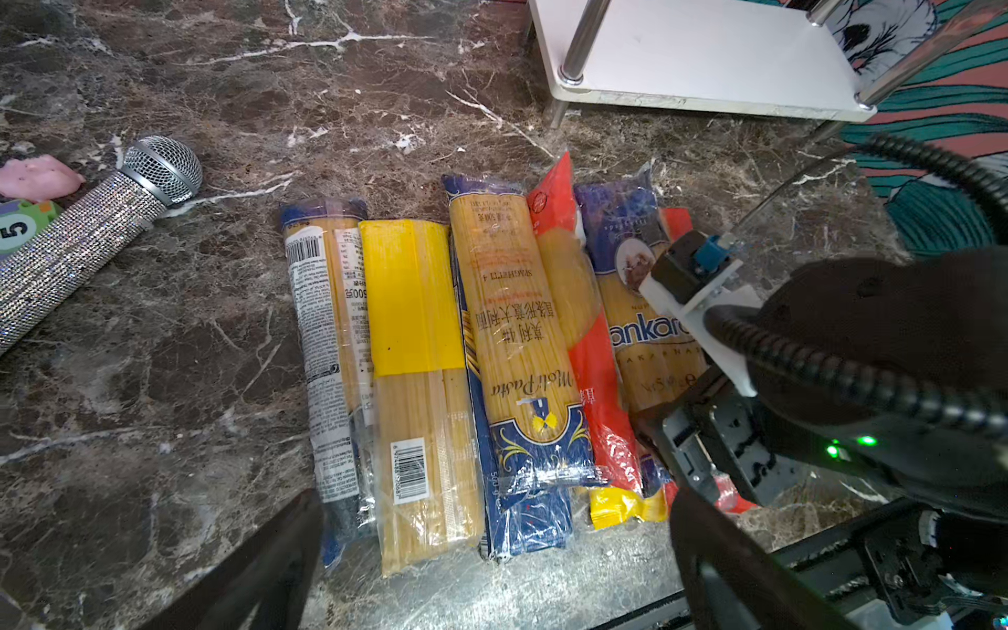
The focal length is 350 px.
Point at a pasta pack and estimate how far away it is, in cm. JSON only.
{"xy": [526, 373], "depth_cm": 27.7}
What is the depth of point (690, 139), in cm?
50.4
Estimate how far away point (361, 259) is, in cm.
31.8
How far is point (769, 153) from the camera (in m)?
0.528
